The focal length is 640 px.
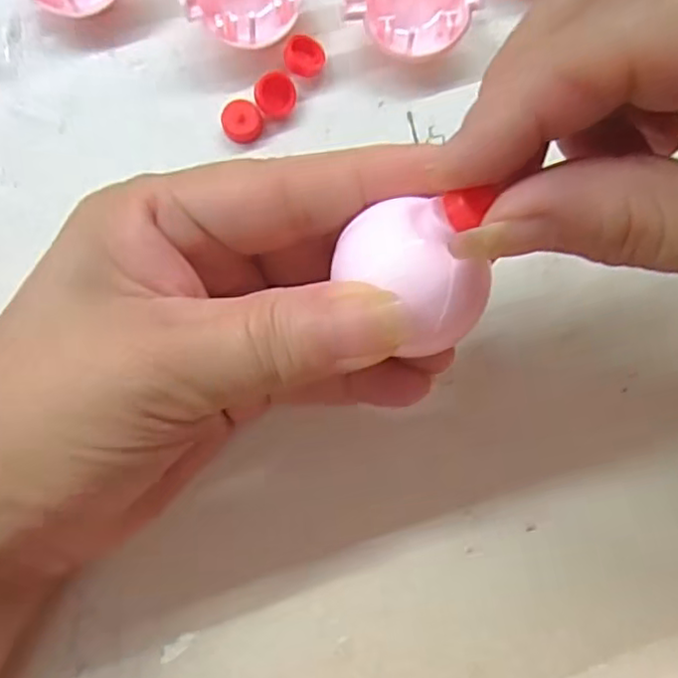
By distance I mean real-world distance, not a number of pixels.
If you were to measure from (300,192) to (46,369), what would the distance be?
0.063 metres

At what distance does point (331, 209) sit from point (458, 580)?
0.387 ft

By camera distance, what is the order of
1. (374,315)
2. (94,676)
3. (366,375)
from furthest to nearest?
(94,676), (366,375), (374,315)

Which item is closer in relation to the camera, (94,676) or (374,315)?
(374,315)

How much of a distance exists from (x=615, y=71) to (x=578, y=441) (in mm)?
126

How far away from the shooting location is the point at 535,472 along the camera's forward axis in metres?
0.197

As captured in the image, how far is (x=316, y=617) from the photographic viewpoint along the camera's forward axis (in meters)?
0.187

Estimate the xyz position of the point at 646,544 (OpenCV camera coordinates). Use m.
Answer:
(0.093, 0.062, 0.195)

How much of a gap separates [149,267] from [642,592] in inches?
6.71

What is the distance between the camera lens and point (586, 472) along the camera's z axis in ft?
0.648

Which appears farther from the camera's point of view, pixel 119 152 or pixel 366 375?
pixel 119 152

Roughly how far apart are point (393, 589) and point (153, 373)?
0.107m

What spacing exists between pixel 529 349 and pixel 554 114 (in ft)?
0.338

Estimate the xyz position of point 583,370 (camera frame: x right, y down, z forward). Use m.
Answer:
(0.076, 0.010, 0.200)

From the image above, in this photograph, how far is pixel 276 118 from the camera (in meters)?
0.198

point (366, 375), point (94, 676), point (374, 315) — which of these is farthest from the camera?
point (94, 676)

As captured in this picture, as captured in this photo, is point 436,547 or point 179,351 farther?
point 436,547

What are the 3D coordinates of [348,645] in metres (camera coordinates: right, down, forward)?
(0.003, 0.089, 0.187)

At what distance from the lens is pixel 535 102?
0.355ft

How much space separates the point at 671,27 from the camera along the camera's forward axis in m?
0.096

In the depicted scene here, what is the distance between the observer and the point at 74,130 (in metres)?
0.195

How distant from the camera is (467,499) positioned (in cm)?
19.5

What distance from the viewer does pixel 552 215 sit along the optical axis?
0.117 metres
